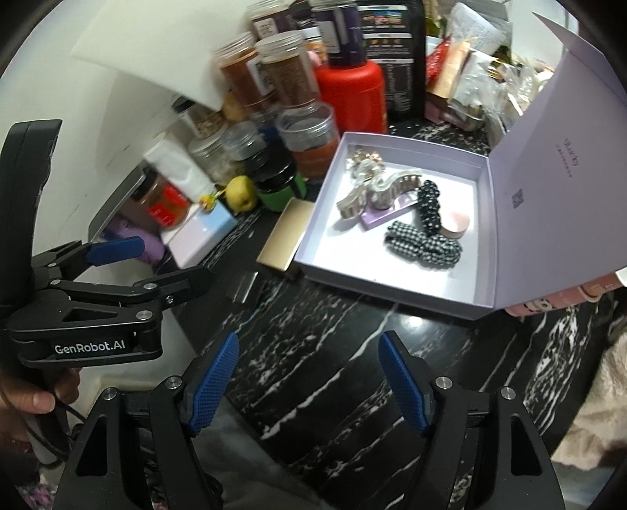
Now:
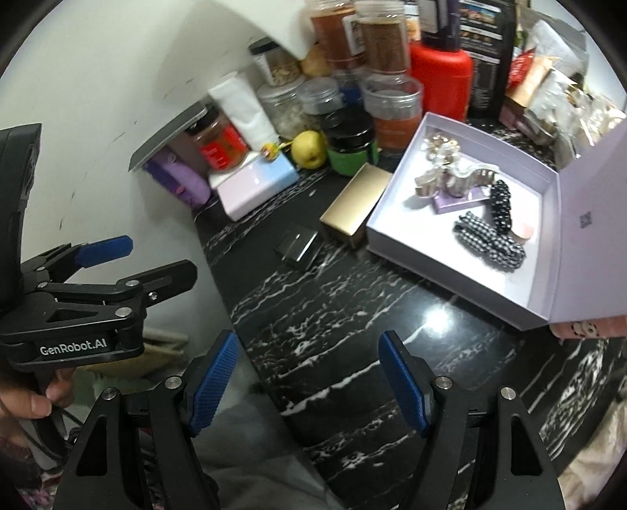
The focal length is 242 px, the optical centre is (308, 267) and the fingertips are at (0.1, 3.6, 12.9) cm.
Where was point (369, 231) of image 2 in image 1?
[299, 264]
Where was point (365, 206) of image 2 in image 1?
[294, 240]
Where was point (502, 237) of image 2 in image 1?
[432, 238]
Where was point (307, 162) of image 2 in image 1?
[241, 207]
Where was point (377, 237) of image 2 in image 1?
[308, 269]
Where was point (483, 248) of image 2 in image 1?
[416, 253]
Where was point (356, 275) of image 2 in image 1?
[300, 304]
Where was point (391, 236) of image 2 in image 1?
[318, 266]
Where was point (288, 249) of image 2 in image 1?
[237, 292]
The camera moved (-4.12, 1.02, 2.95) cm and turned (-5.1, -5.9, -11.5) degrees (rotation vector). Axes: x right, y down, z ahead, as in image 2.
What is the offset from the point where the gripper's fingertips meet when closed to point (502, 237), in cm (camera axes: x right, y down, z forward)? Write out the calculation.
Match in image 1: (432, 238)
Lens distortion: too large to triangulate
Depth by eye ≈ 20.3 cm
Right of the camera ≈ 21.6 cm
Down from the camera ≈ -3.4 cm
Offset = (right, down, depth) - fingertips = (21.6, -3.4, 20.3) - (0.1, 3.6, 12.9) = (21.5, -7.0, 7.4) cm
Between the fingers? no
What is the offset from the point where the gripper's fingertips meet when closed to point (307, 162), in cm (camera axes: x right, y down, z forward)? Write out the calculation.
Match in image 1: (241, 207)
Lens distortion: too large to triangulate
Depth by eye ≈ 32.3 cm
Right of the camera ≈ -0.3 cm
Down from the camera ≈ -15.1 cm
Offset = (right, down, depth) - fingertips = (-0.3, -15.1, 32.3) - (0.1, 3.6, 12.9) = (-0.4, -18.7, 19.4) cm
Between the fingers? no
